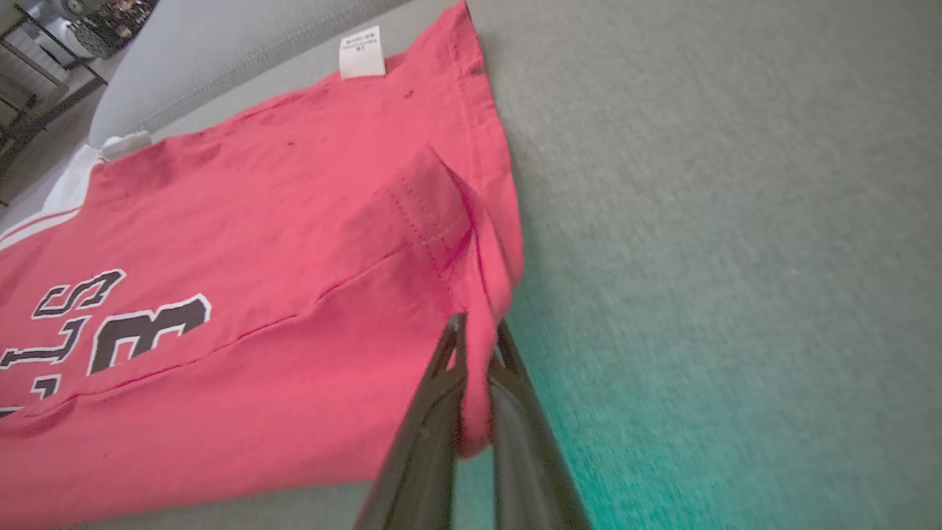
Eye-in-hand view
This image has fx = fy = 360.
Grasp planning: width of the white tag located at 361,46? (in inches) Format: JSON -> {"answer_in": 1}
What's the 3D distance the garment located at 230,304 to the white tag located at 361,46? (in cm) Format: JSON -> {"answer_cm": 17}
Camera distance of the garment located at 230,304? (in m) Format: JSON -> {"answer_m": 0.16}
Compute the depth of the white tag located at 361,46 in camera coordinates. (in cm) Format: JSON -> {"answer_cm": 22}
